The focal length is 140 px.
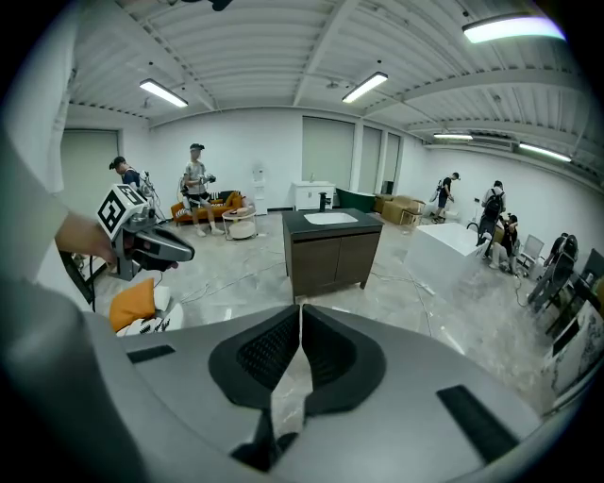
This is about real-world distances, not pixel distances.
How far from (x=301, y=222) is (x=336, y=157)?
3384mm

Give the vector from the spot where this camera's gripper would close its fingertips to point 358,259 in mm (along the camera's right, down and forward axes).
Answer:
(497, 118, 1092)

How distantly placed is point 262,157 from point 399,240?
3541 mm

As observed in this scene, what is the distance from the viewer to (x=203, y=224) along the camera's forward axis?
3.09 meters

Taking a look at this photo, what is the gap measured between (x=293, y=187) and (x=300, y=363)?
11.705ft

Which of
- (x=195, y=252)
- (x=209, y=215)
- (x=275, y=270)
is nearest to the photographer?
(x=275, y=270)

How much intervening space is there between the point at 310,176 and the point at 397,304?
135.15 inches

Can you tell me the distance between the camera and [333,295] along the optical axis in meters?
1.37

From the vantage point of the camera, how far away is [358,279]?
52.34 inches

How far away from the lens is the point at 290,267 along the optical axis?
1.18 m

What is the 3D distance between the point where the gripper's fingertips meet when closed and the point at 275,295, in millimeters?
1383

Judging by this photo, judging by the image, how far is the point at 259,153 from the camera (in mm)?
3105

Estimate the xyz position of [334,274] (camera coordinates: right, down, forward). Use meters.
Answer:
(0.281, 0.291, 1.201)

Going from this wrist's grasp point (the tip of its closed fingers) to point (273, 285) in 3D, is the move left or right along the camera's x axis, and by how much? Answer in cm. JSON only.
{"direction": "left", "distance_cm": 30.2}

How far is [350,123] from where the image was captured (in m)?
3.16

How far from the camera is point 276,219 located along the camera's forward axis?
10.722 ft

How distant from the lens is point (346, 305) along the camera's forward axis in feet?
4.16

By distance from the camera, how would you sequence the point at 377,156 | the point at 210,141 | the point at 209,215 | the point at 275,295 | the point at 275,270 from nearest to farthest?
the point at 275,295 → the point at 275,270 → the point at 209,215 → the point at 210,141 → the point at 377,156

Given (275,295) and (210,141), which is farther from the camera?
(210,141)

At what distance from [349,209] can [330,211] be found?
0.23 m

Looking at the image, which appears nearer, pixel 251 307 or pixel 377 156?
pixel 251 307

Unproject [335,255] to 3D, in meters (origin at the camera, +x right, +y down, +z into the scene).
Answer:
(0.263, 0.117, 1.104)

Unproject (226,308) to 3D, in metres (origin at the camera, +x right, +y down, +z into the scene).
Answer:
(-0.707, 0.650, 1.194)

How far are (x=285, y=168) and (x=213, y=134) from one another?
199.4 cm

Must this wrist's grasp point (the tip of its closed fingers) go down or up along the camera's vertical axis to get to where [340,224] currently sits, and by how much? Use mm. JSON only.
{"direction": "up", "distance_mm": 175}

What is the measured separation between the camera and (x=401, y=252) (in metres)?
2.06

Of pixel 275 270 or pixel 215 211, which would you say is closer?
pixel 275 270
